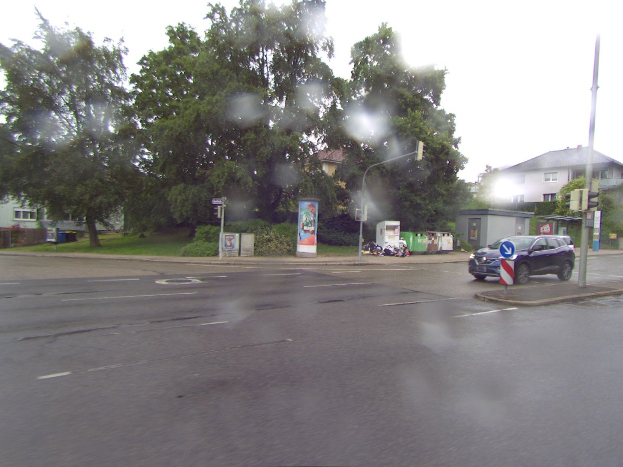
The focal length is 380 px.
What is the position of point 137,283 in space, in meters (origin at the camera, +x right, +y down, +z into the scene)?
(-4.92, 1.36, 10.83)

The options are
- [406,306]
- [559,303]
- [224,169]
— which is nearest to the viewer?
[406,306]

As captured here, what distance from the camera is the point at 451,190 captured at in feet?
106

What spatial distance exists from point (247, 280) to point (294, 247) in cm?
1215

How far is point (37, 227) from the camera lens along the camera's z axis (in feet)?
126

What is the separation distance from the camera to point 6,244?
34.5 metres

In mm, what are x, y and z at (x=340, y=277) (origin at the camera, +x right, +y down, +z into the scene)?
(1028, 1488, 13428)

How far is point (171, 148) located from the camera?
2726cm

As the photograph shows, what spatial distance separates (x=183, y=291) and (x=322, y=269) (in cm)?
741

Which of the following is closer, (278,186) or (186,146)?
(186,146)

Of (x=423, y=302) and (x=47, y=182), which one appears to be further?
(x=47, y=182)

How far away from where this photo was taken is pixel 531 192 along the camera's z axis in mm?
54644

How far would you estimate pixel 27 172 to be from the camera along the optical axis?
98.0ft

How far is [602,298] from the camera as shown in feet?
32.0

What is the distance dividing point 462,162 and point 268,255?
1712cm

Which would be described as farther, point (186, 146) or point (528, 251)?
point (186, 146)

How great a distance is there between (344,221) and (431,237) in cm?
842

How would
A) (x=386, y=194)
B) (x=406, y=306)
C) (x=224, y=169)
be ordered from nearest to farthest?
(x=406, y=306) → (x=224, y=169) → (x=386, y=194)

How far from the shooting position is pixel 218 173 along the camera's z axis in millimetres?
22173

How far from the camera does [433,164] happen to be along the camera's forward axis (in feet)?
96.1

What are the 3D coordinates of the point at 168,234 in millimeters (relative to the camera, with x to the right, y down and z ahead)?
(-13413, 95, 36092)

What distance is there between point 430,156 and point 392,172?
19.1ft

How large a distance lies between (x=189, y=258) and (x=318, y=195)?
9329mm
